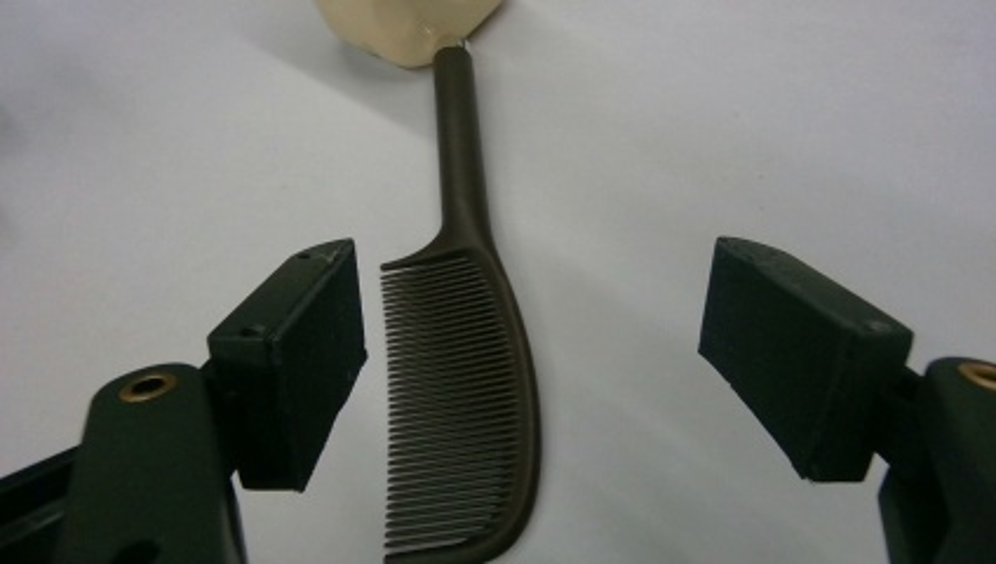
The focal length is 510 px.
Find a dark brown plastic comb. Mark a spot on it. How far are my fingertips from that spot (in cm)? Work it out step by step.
Where the fingertips would meet: pixel (537, 311), depth ≈ 11.2 cm
Dark brown plastic comb: pixel (461, 379), depth ≈ 17.7 cm
Forward = object depth - fingertip depth = 17.7 - 11.2 = 6.5 cm
Right of the fingertips ≈ -2.1 cm
Down from the fingertips ≈ 2.7 cm
Straight-line distance = √(forward² + right² + down²) = √(6.5² + (-2.1)² + 2.7²) = 7.3 cm
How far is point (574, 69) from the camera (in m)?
0.242
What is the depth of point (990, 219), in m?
0.173
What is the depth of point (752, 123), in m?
0.209
